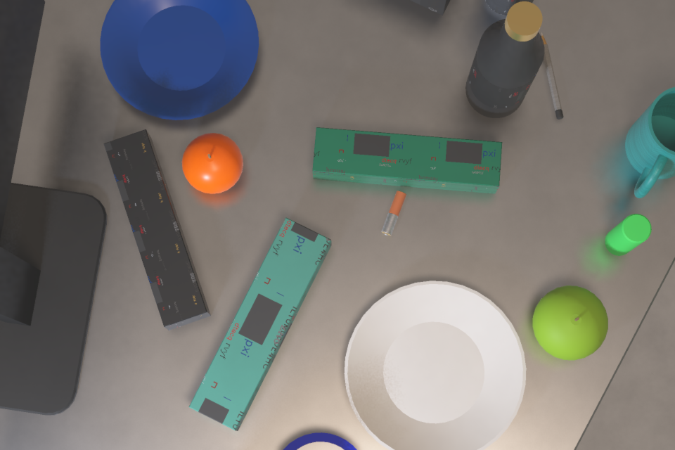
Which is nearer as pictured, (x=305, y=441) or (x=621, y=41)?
(x=305, y=441)

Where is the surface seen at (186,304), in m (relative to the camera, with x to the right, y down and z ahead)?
(-0.144, 0.076, 1.319)

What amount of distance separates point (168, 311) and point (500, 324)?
32.0 centimetres

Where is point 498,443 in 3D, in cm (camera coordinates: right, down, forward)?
(15.5, 21.1, 133.4)

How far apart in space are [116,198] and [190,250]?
0.092m

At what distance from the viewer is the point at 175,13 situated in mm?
1401

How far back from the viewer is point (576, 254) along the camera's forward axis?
1.363 meters

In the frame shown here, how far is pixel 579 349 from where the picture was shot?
129.3cm

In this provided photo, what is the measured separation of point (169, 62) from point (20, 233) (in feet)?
0.740

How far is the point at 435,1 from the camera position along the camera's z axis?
4.500 feet

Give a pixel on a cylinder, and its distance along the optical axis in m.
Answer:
(628,234), 1.278 m

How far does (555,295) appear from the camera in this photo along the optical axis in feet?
4.275

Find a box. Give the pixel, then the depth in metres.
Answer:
[261,324], 1.315 metres

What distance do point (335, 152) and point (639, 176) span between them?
1.002 feet

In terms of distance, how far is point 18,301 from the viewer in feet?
4.216

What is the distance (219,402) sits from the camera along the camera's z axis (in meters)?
1.303

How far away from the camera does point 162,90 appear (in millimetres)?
1386

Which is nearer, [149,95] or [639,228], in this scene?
[639,228]
